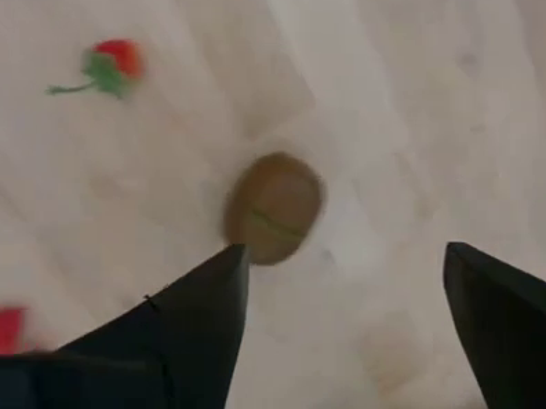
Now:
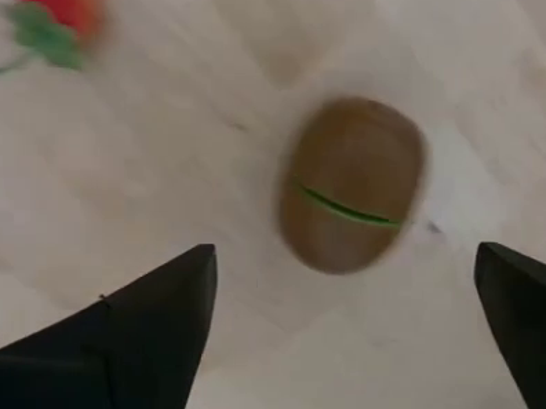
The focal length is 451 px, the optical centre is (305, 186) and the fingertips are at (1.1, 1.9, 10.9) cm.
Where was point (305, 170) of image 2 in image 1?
[250, 194]
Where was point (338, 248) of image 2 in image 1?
[258, 244]
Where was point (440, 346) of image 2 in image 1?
[315, 339]
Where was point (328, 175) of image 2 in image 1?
[265, 200]
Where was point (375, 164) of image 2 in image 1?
[292, 197]
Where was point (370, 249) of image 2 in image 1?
[278, 253]
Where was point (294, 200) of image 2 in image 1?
[235, 212]
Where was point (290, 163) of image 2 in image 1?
[240, 188]
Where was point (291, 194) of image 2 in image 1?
[235, 208]
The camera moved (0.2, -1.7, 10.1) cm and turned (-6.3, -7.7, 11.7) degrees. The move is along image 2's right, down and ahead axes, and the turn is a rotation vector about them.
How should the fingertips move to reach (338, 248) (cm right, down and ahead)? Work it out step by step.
In image 1: (258, 244)
Lens distortion: small
With the camera's turn undone = (258, 244) rotated by (6.3, 7.7, -11.7) degrees = (326, 196)
Shift in y = 196 - 248 = -52 px
Pixels from centre = 196 - 186 = 10 px
Depth = (focal length * move down - pixels from centre * move ahead) / shift = (451 * (-1.7) - 10 * 10.1) / (-52) = (-766.7 - 101) / (-52) = -867.7 / (-52) = 16.7 cm
Right of the camera = (x - centre x) * depth / focal length = (338 - 305) * 16.7 / 451 = 1.2 cm
Down from the camera = (y - centre y) * depth / focal length = (248 - 186) * 16.7 / 451 = 2.3 cm
From the fingertips = (right, down, depth) - fingertips = (1.2, 2.3, 16.7) - (1.1, 1.9, 10.9) = (0.1, 0.4, 5.8) cm
Between the fingers? no
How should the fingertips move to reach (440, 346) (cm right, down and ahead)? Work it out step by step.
In image 1: (315, 339)
Lens distortion: small
With the camera's turn undone = (315, 339) rotated by (6.3, 7.7, -11.7) degrees = (400, 277)
Shift in y = 277 - 346 = -69 px
Pixels from centre = 277 - 186 = 91 px
Depth = (focal length * move down - pixels from centre * move ahead) / shift = (451 * (-1.7) - 91 * 10.1) / (-69) = (-766.7 - 919.1) / (-69) = -1685.8 / (-69) = 24.4 cm
Right of the camera = (x - centre x) * depth / focal length = (440 - 305) * 24.4 / 451 = 7.3 cm
Down from the camera = (y - centre y) * depth / focal length = (346 - 186) * 24.4 / 451 = 8.7 cm
From the fingertips = (right, down, depth) - fingertips = (7.3, 8.7, 24.4) - (1.1, 1.9, 10.9) = (6.2, 6.8, 13.5) cm
Between the fingers? no
